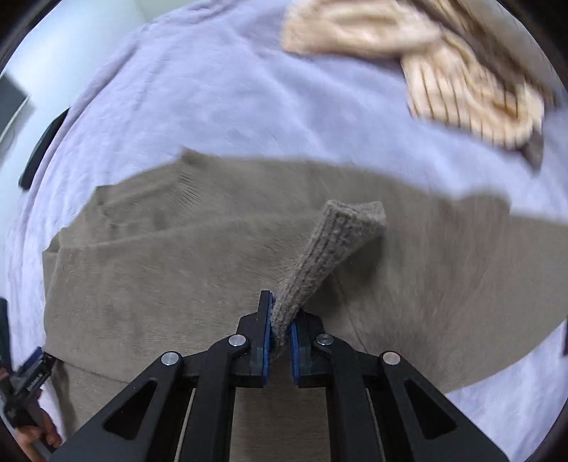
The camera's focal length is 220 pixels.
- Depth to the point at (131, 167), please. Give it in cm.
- Roughly 19.1cm
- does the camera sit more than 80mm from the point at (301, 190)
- Yep
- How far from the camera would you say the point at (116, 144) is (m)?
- Roughly 0.215m
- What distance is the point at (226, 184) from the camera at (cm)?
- Roughly 15.6cm
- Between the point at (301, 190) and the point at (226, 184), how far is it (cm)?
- Roughly 5.6cm
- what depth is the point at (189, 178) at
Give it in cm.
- Roughly 16.4cm
